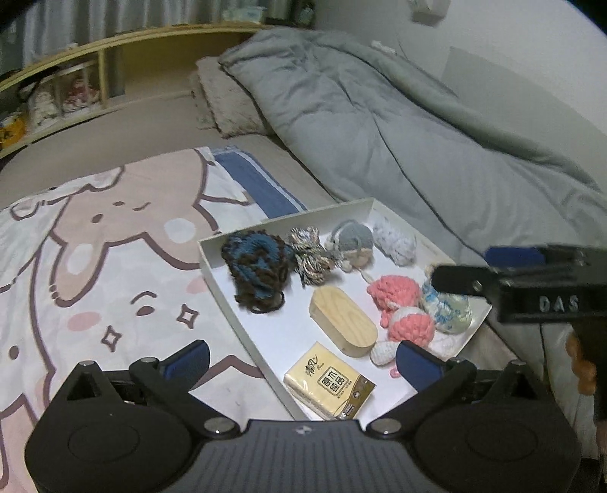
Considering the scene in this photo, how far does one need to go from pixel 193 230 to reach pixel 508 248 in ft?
1.294

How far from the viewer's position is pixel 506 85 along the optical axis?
1.762 ft

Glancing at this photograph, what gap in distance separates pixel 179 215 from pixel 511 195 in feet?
1.808

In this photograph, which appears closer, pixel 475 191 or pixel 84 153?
pixel 475 191

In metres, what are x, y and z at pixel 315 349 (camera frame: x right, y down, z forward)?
(0.011, 0.069, 0.266)

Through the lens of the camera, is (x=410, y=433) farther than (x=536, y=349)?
No

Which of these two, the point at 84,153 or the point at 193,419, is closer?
the point at 193,419

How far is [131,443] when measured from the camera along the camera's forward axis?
46 mm

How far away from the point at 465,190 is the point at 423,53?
0.771 m

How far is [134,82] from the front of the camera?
2.798ft

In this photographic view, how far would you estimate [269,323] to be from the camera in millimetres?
311

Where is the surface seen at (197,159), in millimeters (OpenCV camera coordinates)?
(-215, -239, 514)

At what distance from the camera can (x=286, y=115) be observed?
1.947ft

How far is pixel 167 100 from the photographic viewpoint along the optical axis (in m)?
0.806

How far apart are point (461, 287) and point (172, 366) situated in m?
0.154

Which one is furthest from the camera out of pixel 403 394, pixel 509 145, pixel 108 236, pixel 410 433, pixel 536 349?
pixel 509 145

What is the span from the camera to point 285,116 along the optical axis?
0.596 meters

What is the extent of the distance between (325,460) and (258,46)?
0.879 m

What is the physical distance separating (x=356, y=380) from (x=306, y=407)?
54 mm

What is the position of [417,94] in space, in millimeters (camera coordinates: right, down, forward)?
(306, -488, 598)

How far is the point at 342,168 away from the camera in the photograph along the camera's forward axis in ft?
1.692

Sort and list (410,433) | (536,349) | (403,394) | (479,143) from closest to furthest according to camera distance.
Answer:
1. (410,433)
2. (403,394)
3. (536,349)
4. (479,143)

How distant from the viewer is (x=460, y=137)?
19.97 inches
